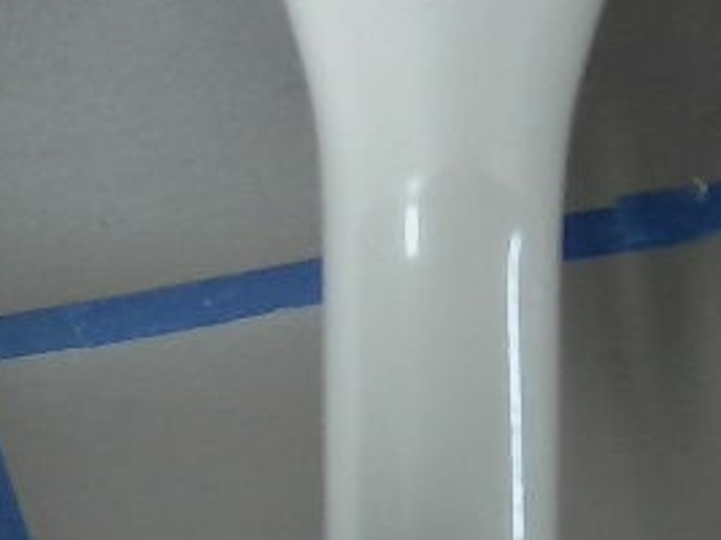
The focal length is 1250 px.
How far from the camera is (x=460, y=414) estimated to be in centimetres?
12.0

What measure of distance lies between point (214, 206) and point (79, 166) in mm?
28

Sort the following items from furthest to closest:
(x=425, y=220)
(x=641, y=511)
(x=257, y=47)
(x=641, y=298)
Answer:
(x=641, y=511), (x=641, y=298), (x=257, y=47), (x=425, y=220)

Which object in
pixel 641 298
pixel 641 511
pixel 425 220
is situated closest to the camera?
pixel 425 220

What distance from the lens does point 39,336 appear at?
26.6 cm

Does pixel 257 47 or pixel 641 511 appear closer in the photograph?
pixel 257 47

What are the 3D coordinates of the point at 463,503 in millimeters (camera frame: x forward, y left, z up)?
(121, -10, -23)

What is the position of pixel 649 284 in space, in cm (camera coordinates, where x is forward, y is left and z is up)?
(26.1, -6.0, -0.3)

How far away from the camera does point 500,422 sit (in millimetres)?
121

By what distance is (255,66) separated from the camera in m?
0.243

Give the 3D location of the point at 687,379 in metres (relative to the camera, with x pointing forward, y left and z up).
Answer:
(0.269, -0.070, -0.024)

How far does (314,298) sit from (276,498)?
0.167 ft

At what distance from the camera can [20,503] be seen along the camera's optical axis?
0.927ft

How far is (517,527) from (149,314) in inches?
6.07

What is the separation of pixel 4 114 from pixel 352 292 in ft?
0.481

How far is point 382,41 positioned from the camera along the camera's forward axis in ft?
0.385

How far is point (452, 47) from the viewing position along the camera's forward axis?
0.116m

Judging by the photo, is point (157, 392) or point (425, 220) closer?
point (425, 220)

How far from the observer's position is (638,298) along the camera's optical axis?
262mm

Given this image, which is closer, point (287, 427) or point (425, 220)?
point (425, 220)

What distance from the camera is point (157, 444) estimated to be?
10.87 inches

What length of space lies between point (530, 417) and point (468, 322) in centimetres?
1.2

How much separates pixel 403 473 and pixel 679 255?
0.498 feet
